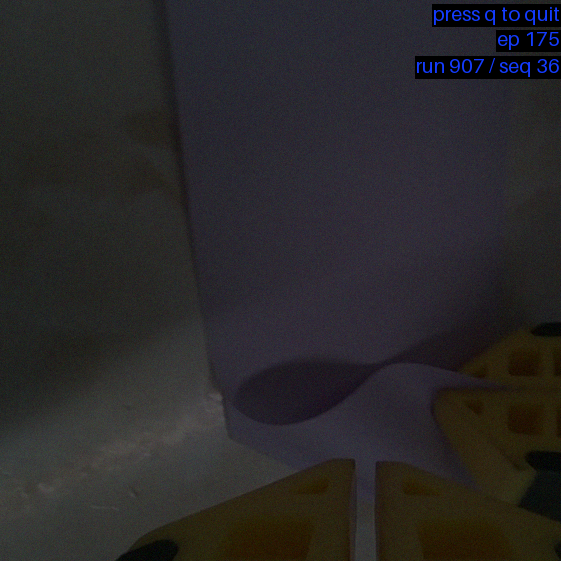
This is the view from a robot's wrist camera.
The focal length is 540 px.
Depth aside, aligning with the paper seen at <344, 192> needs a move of 0.6 cm left and 3.4 cm up.
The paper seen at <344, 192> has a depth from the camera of 14.0 cm.
